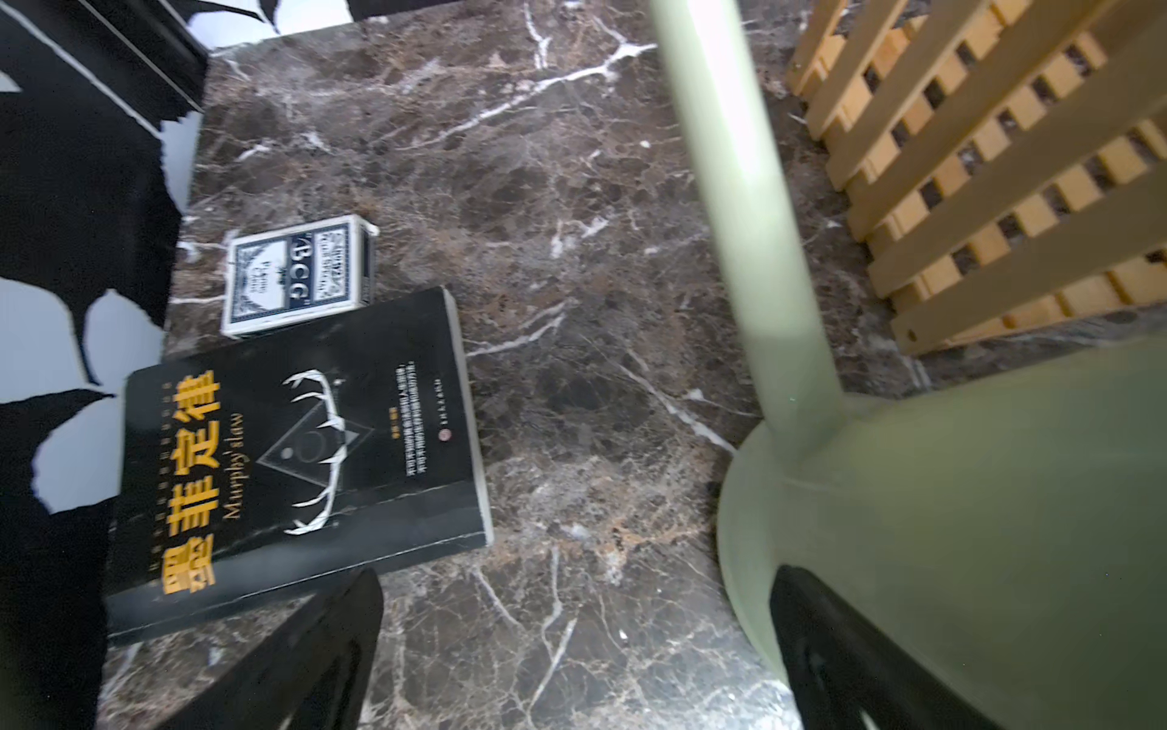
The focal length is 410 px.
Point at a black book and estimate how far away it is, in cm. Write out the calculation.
Position in the image: (301, 467)
Edge pixels: (117, 510), (472, 412)
Size in pixels = √((472 - 117)² + (510 - 412)²) = 368 px
Physical size ≈ 21.5 cm
Distance from the camera = focal length · physical size / size in pixels = 410 · 21.5 / 368 = 24.0 cm
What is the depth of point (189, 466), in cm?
24.2
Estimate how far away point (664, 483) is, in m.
0.230
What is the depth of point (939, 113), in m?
0.191
